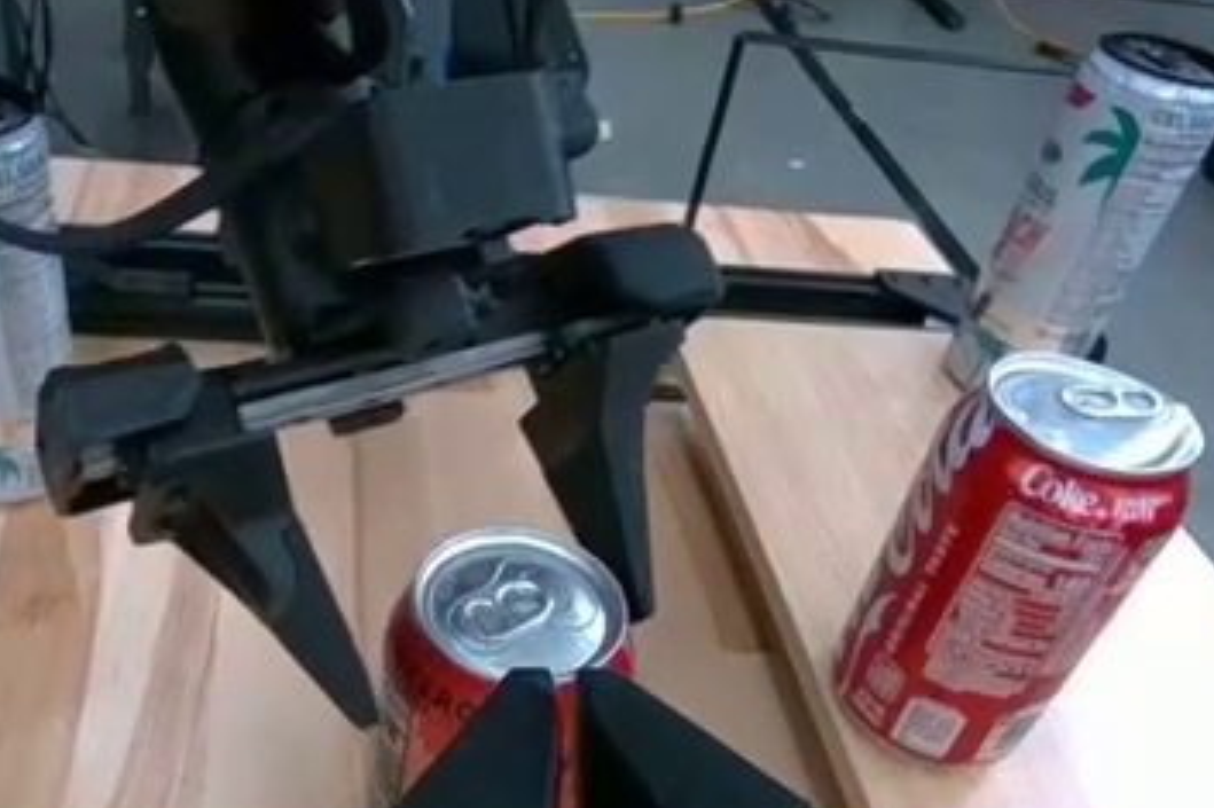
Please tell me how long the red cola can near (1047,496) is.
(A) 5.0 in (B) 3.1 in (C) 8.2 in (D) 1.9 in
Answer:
A
